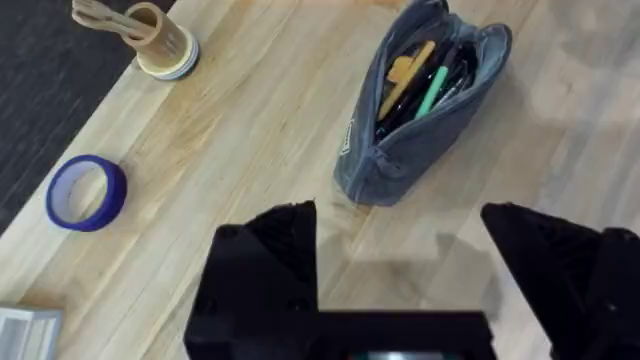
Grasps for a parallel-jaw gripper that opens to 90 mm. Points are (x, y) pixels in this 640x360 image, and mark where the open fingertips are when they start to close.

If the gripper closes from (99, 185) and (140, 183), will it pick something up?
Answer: Yes

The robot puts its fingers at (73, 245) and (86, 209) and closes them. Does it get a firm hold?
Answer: Yes

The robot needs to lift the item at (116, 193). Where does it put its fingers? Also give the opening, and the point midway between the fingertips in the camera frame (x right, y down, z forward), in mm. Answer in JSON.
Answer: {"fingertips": [[71, 238], [82, 213]], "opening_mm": 32, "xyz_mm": [-306, 54, 463]}

